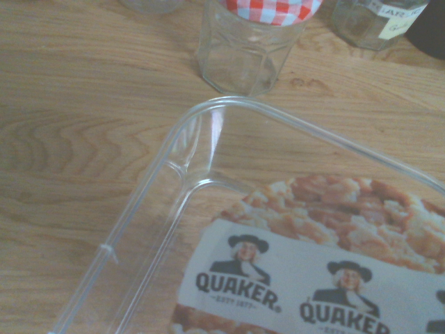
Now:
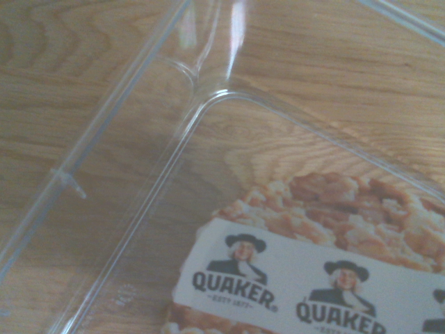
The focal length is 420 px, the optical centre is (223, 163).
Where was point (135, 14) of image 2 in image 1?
[136, 129]
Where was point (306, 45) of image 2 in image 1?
[261, 144]
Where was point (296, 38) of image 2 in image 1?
[254, 139]
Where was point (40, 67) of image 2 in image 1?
[69, 172]
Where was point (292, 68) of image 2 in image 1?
[252, 161]
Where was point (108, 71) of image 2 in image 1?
[118, 171]
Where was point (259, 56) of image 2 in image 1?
[228, 153]
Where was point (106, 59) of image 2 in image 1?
[116, 163]
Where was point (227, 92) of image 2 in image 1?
[207, 181]
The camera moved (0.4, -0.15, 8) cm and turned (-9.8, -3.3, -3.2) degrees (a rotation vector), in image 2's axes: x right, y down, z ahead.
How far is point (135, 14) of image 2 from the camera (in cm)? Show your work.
Match in image 1: (136, 129)
Lens distortion: small
Corrected for the turn = (136, 129) rotated by (9.8, 3.3, 3.2) degrees = (163, 51)
Parallax in y = 51 - 14 = 37 px
Pixels from centre = 51 - 163 = -112 px
Depth = (focal length × move down - pixels from centre × move ahead) / parallax = (420 × (-0.15) - (-112) × 8) / 37 = (-63 - (-896)) / 37 = 833 / 37 = 22.5 cm
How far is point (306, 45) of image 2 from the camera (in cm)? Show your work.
Match in image 1: (261, 144)
Lens distortion: small
Corrected for the turn = (261, 144) rotated by (9.8, 3.3, 3.2) degrees = (290, 73)
Parallax in y = 73 - 45 = 28 px
Pixels from centre = 73 - 163 = -90 px
Depth = (focal length × move down - pixels from centre × move ahead) / parallax = (420 × (-0.15) - (-90) × 8) / 28 = (-63 - (-720)) / 28 = 657 / 28 = 23.5 cm
